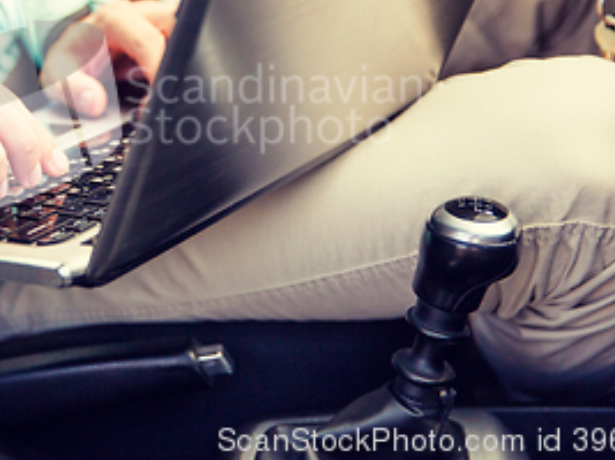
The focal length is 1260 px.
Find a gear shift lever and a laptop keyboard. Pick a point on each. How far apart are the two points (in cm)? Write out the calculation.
Gear shift lever: pixel (438, 327), depth ≈ 60.1 cm
Laptop keyboard: pixel (38, 203), depth ≈ 69.1 cm
Gap across the image ≈ 20.4 cm
Depth gap = 69.1 − 60.1 = 9.0 cm
Total distance = √(gap across the image² + depth gap²) = √(20.4² + 9.0²) = 22.3 cm
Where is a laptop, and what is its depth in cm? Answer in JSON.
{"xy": [254, 44], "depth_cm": 54.8}
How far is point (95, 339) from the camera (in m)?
0.76
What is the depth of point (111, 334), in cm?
76.0
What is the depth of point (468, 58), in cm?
94.2
